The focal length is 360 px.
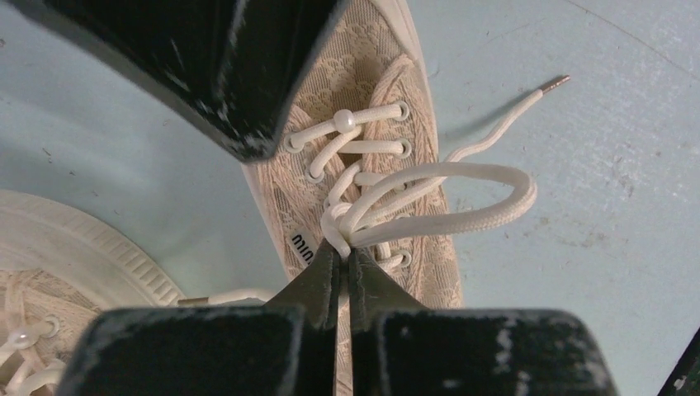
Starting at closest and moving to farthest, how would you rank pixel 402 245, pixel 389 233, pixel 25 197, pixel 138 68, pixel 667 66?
pixel 138 68, pixel 389 233, pixel 402 245, pixel 25 197, pixel 667 66

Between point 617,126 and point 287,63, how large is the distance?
21.3 centimetres

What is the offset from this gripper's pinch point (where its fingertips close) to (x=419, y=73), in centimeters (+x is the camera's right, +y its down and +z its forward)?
(3.2, -7.3, 0.7)

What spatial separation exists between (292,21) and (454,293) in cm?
14.3

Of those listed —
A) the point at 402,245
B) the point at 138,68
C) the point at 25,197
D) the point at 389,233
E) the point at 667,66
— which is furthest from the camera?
the point at 667,66

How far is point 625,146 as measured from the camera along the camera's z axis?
0.708 feet

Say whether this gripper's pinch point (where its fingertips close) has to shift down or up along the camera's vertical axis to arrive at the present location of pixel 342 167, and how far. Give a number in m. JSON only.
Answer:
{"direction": "up", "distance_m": 0.032}

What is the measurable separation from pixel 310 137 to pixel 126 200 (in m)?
0.122

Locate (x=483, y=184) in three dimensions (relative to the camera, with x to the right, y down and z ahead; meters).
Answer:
(0.078, -0.009, 0.212)

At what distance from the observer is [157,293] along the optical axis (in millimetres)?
189

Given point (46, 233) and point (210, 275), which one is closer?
point (46, 233)

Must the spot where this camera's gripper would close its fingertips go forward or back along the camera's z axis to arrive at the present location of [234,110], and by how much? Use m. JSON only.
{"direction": "back", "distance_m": 0.051}

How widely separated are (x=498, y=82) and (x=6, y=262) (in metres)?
0.258

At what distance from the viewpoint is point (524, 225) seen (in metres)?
0.219

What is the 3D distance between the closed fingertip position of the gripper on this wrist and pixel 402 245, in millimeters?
27

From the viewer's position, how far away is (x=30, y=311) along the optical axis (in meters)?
0.154

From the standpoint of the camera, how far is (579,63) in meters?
0.205

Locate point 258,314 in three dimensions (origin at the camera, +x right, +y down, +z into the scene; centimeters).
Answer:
(-0.9, 1.1, 3.4)

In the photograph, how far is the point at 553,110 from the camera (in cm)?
20.8

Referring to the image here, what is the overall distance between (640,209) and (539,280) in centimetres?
7.8

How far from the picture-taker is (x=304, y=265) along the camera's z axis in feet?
0.521

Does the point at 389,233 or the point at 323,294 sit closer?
the point at 323,294

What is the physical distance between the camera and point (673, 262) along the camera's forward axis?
0.232 meters

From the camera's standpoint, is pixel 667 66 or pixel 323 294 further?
pixel 667 66

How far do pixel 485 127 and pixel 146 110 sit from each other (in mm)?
190

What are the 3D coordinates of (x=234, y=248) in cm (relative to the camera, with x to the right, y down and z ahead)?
(-6.9, 2.9, 20.7)

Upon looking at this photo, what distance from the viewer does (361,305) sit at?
0.255 ft
